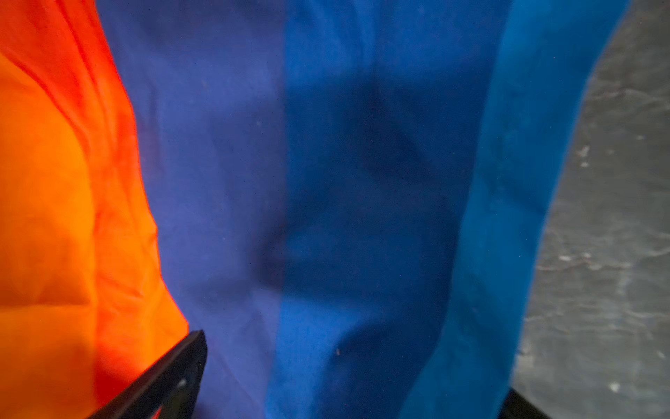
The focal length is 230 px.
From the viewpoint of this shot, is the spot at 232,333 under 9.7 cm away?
no
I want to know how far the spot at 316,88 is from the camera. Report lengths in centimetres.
~8.1 cm
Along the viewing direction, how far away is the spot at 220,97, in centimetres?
~9.3 cm
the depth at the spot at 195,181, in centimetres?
~10.8 cm
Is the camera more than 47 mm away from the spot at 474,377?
yes
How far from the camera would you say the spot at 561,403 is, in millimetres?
~84 mm
